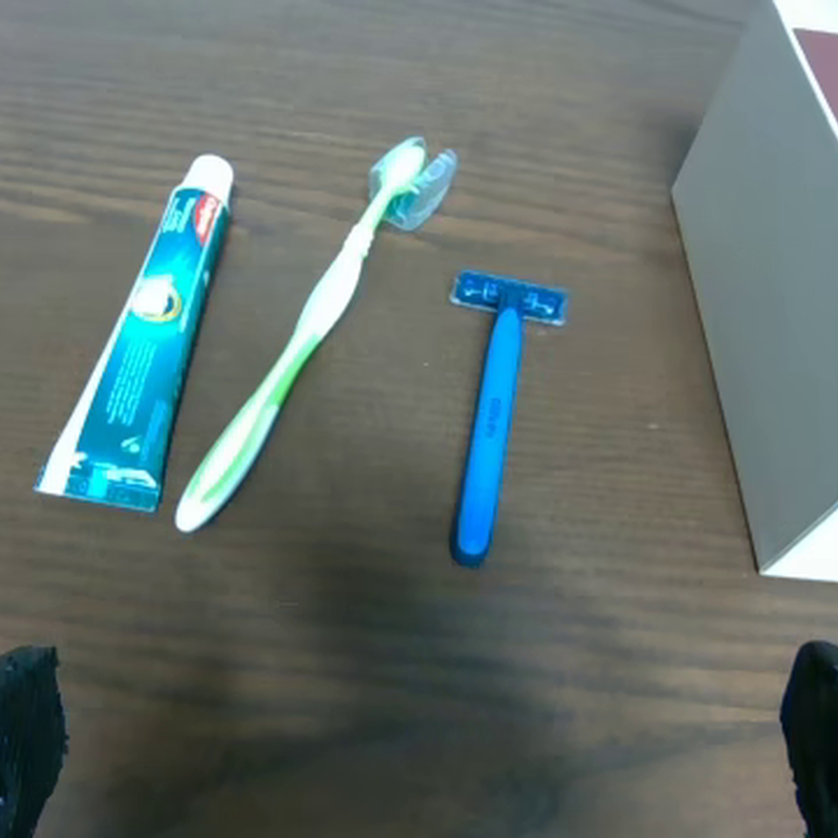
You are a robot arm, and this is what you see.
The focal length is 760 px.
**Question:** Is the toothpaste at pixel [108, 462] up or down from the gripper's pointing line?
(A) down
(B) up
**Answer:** A

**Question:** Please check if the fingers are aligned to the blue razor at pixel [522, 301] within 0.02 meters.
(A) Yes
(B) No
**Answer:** B

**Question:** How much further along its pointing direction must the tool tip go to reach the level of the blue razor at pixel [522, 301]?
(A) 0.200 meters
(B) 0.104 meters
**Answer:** A

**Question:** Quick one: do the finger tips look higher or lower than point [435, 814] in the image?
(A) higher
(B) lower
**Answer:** A

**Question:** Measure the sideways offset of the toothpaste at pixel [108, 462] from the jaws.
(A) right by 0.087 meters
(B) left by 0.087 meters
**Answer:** B

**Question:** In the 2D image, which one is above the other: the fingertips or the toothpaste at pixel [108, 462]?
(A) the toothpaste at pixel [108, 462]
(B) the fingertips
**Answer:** A

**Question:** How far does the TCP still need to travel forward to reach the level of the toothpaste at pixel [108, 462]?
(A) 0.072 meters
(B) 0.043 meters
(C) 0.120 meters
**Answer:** C

